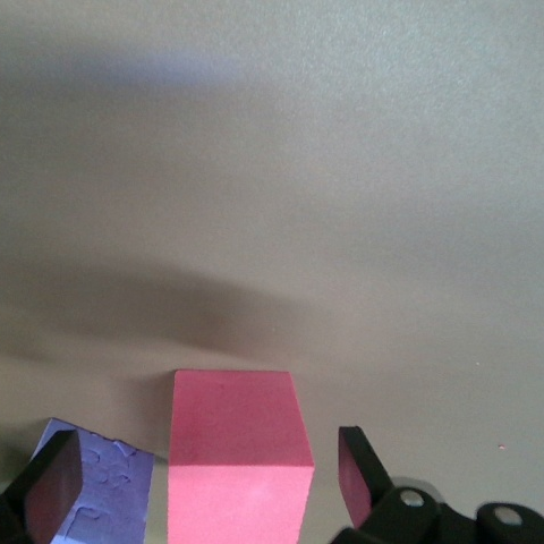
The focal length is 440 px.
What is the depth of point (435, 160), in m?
0.181
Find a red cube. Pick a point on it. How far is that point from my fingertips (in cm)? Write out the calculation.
Where the fingertips would meet: pixel (210, 433), depth: about 16.4 cm
Red cube: pixel (240, 447), depth: about 18.0 cm
Forward = object depth - fingertip depth = 18.0 - 16.4 = 1.6 cm
Right of the fingertips: about 1.1 cm
Down from the fingertips: about 1.2 cm
Total distance = sqrt(forward^2 + right^2 + down^2) = sqrt(1.6^2 + 1.1^2 + 1.2^2) = 2.3 cm
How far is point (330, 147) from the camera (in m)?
0.177
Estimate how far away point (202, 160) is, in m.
0.177
